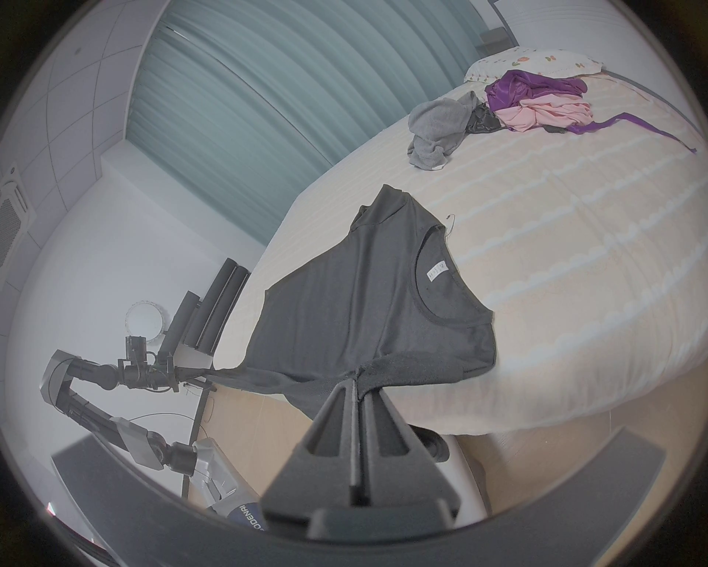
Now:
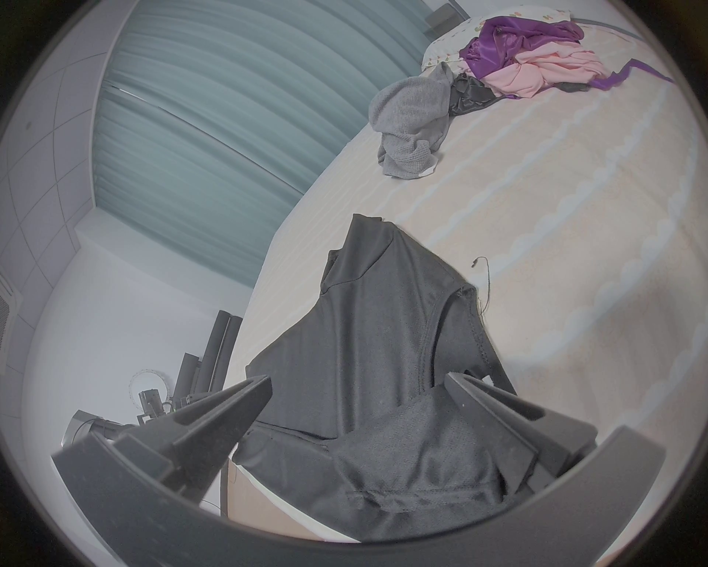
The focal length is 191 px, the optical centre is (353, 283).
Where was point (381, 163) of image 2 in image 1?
[409, 154]
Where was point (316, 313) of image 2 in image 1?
[344, 243]
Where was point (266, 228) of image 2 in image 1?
[289, 189]
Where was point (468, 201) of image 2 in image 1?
[455, 188]
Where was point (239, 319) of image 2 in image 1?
[244, 268]
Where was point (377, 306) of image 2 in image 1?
[389, 236]
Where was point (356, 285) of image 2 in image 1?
[377, 226]
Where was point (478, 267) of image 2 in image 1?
[449, 219]
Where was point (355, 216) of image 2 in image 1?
[385, 186]
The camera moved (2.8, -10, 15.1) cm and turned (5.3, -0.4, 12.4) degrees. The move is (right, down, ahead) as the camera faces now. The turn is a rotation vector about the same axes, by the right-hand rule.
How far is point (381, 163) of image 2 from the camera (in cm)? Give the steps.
Match in image 1: (409, 154)
Lens distortion: too large to triangulate
Estimated depth ~ 40.4 cm
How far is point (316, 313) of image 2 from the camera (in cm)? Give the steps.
Match in image 1: (344, 243)
Lens distortion: small
Without the rotation = (344, 243) rotated by (-5.3, 0.4, -12.4) degrees = (339, 264)
Parallax in y = 264 - 313 = -49 px
Pixels from centre = 264 - 283 = -19 px
Depth = (focal length * move down - pixels from centre * move ahead) / parallax = (191 * (-10) - (-19) * 15.1) / (-49) = (-1910 - (-286.9)) / (-49) = -1623.1 / (-49) = 33.1 cm
